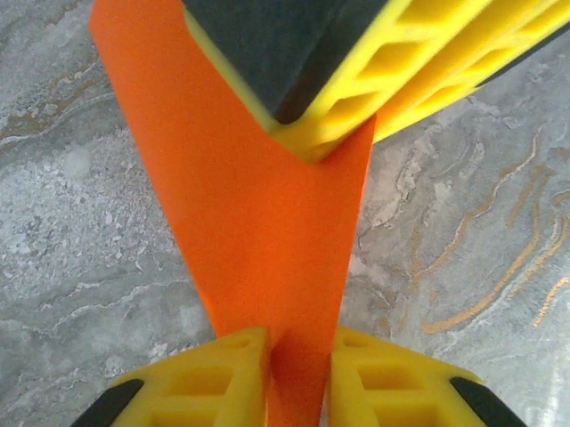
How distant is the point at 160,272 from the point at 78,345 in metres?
0.035

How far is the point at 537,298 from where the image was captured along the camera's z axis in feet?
0.316

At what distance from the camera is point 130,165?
0.126 metres

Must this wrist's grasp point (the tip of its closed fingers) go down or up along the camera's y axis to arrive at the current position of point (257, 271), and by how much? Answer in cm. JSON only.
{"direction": "up", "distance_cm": 1.8}

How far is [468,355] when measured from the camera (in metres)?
0.095

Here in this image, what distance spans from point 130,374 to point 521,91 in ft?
0.440

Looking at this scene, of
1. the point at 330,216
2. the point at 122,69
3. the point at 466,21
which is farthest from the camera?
the point at 122,69

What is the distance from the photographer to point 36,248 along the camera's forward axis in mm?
123

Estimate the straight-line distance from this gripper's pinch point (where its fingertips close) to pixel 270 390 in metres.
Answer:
0.014

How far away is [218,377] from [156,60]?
0.115 meters

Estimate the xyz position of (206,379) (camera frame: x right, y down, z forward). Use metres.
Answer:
(-0.017, 0.034, 0.072)

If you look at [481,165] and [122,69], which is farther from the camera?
[122,69]

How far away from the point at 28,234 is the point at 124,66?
0.072m

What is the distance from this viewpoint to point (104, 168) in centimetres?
12.7

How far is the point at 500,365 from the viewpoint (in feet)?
0.308

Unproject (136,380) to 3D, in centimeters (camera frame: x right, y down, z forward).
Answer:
(-2.8, 3.1, 6.4)

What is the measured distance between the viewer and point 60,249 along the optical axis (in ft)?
0.399

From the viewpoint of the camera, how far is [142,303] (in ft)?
0.369

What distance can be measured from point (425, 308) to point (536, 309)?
30 mm

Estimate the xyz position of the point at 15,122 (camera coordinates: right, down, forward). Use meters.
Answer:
(-0.109, -0.037, 0.138)

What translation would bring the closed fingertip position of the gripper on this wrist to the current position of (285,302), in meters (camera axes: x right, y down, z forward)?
(-0.002, -0.012, 0.000)

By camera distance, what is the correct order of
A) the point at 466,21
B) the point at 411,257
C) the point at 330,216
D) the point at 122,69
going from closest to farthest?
the point at 466,21, the point at 330,216, the point at 411,257, the point at 122,69

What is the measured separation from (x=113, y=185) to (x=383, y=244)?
95 millimetres

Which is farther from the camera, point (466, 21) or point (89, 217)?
point (89, 217)

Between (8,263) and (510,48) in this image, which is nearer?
(510,48)

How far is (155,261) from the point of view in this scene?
0.378 ft

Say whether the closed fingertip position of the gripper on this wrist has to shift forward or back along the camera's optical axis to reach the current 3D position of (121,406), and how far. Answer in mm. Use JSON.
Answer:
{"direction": "back", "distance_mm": 37}
